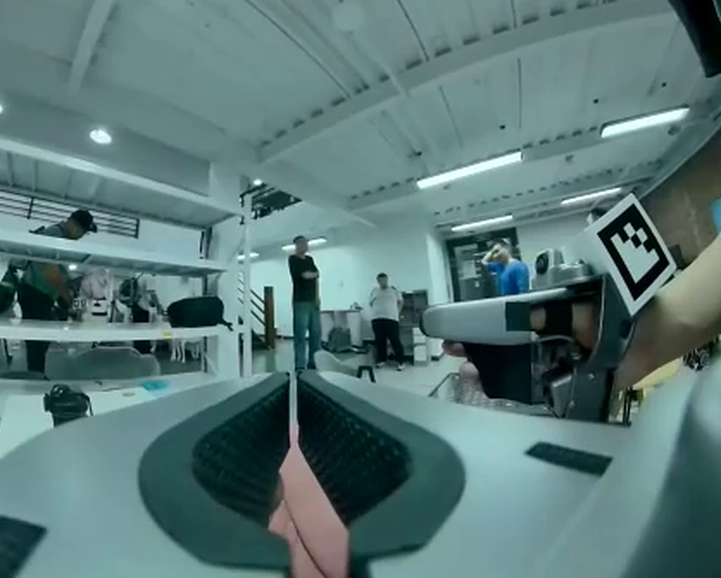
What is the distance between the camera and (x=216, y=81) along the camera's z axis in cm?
144.8

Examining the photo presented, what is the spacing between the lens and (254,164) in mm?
2458

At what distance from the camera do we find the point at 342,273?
17.265 ft

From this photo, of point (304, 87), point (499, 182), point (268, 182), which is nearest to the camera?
point (304, 87)

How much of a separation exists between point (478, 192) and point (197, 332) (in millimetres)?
4914

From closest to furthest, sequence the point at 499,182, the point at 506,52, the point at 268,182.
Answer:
the point at 506,52
the point at 268,182
the point at 499,182

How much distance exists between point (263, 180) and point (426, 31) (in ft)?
7.245

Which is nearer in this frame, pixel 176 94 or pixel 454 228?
pixel 176 94

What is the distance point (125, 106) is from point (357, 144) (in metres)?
2.408

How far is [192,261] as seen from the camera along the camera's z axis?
4.420 feet

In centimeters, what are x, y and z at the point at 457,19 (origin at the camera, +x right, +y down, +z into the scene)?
(80.5, -176.3, 123.7)

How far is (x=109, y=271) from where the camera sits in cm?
136.2

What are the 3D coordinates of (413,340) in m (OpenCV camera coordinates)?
(0.916, 0.899, 4.670)

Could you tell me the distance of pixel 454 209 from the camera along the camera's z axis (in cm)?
533.2

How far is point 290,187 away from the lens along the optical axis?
3019 mm

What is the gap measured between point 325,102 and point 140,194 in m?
1.758

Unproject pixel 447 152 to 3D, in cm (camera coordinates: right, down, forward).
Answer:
(118.4, -168.3, 308.5)

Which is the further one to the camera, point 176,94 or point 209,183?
point 209,183

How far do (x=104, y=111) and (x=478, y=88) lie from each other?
129.88 inches

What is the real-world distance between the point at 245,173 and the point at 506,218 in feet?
16.231

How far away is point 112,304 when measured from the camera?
398.9 cm

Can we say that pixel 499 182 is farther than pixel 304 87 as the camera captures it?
Yes

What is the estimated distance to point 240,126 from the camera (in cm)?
207.3
